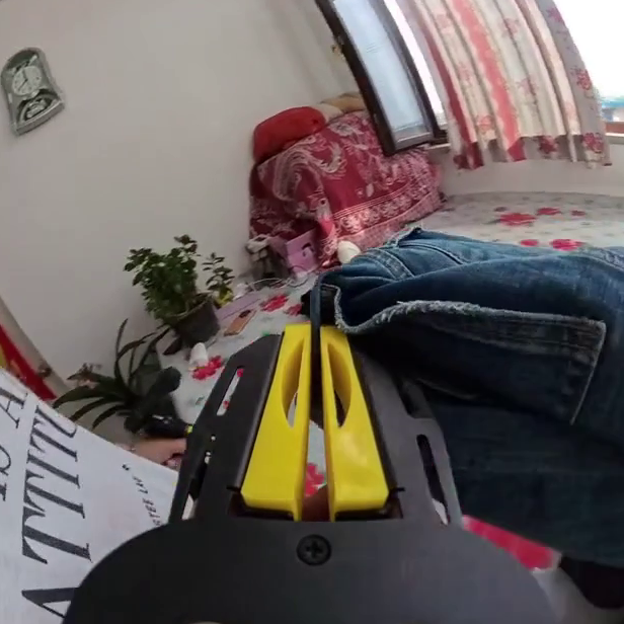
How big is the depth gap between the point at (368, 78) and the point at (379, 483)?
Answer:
147 centimetres
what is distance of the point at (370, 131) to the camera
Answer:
168 centimetres
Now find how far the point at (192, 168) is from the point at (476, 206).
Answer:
192 centimetres
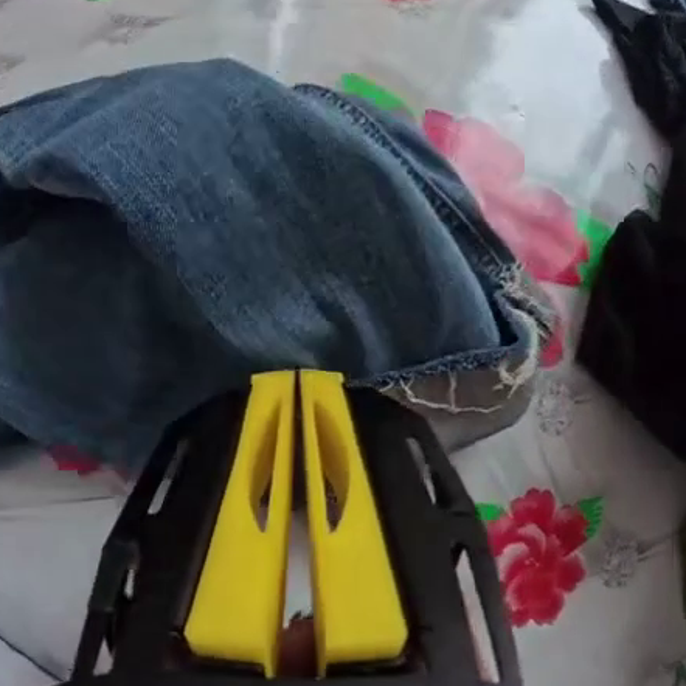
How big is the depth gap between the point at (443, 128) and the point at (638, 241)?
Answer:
6 centimetres
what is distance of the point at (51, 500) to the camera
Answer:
22 centimetres
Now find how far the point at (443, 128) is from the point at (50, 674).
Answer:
50 centimetres
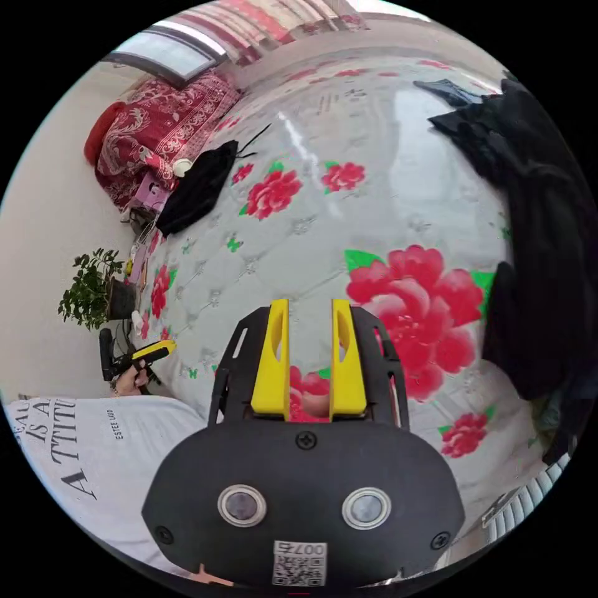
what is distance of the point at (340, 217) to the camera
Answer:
29 centimetres
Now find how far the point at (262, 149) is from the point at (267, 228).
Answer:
36 centimetres
